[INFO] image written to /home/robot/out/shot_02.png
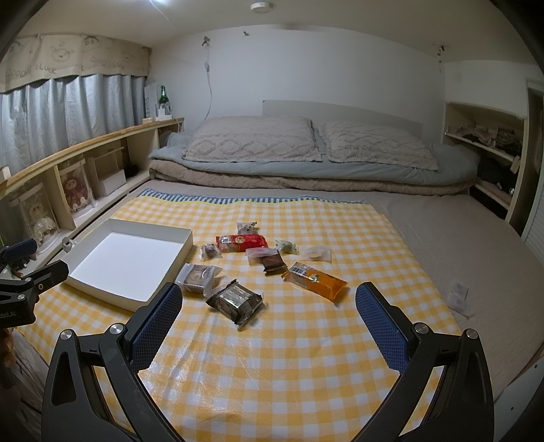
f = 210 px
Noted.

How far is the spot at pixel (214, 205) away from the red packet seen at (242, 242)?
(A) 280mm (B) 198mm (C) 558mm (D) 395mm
(A)
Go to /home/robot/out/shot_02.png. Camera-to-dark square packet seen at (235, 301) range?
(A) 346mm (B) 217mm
(A)
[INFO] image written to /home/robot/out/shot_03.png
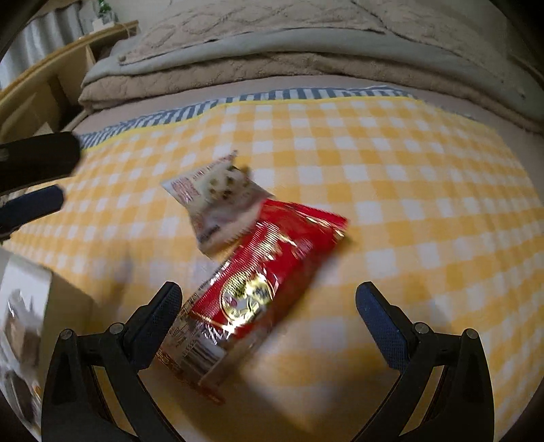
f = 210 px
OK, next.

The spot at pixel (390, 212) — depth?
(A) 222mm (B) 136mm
(B)
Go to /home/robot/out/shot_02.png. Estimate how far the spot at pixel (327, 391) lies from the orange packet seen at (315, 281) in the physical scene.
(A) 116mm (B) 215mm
(B)
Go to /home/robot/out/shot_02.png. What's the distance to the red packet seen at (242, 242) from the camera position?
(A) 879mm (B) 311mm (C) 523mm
(C)
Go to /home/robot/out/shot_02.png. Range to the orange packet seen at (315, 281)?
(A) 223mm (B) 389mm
(B)
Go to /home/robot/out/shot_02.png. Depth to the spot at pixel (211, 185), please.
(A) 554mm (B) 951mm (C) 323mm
(B)
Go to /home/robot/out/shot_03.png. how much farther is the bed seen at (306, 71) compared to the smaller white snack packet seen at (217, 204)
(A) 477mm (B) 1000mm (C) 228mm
(C)
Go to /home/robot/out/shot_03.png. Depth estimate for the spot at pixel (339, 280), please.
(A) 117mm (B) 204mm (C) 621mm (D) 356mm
(A)
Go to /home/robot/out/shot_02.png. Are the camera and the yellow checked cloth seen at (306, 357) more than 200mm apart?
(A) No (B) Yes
(B)
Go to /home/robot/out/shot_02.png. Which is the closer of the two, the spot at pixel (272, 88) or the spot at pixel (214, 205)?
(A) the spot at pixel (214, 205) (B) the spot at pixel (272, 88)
(A)
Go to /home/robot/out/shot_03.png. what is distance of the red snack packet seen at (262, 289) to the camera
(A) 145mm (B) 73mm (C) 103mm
(C)
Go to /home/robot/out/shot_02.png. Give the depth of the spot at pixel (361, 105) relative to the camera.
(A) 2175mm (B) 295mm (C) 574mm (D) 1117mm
(D)
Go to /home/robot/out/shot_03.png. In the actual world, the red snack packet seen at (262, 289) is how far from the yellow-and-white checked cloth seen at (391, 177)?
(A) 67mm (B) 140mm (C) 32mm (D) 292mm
(B)
